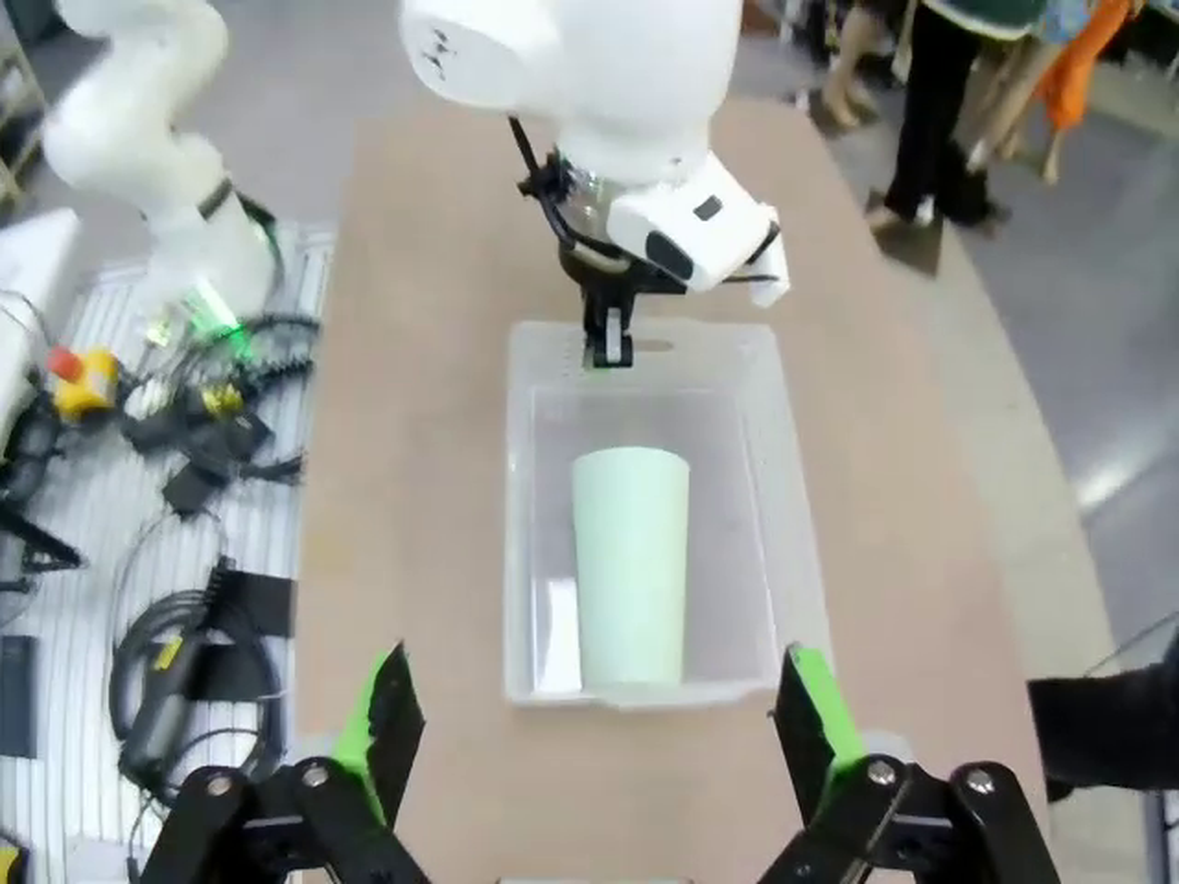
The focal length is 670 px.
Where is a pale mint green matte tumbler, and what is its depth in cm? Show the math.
Location: (629, 488)
Endpoints: (630, 448), (630, 687)
Size in the image = 687 − 448 = 239 px
Physical size ≈ 15.3 cm
Distance = focal length × physical size / size in the image = 670 × 15.3 / 239 = 42.9 cm
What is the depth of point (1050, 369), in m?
1.689
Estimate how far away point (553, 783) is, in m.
0.431
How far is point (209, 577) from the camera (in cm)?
62.1
